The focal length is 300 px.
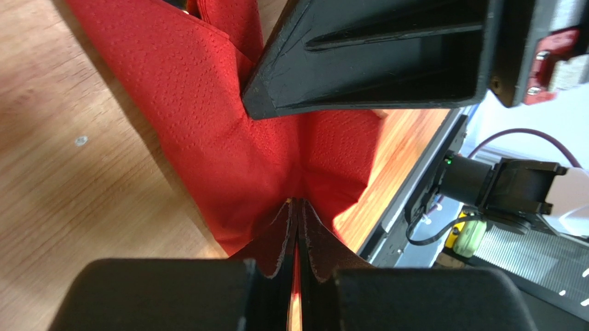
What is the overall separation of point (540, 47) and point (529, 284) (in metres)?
4.508

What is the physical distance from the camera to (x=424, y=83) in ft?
0.313

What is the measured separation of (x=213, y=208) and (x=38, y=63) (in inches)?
2.81

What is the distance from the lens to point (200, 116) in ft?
0.320

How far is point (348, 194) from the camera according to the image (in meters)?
0.139

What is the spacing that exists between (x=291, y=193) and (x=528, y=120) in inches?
25.63

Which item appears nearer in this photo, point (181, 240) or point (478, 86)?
point (478, 86)

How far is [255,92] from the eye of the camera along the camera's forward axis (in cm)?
10.6

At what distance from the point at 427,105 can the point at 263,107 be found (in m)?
0.056

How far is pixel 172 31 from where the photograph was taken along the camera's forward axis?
8.1 centimetres

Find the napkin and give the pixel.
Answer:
[208,117]

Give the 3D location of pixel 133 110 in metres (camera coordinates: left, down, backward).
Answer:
(0.051, -0.018, -0.091)

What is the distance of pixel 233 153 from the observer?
11.4cm

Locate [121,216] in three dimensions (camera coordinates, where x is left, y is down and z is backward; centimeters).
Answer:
(6.0, 1.6, -10.0)

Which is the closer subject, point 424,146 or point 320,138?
point 320,138

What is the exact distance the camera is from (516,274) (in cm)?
354.3

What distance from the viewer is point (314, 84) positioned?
4.03 inches

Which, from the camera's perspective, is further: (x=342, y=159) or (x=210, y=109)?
(x=342, y=159)
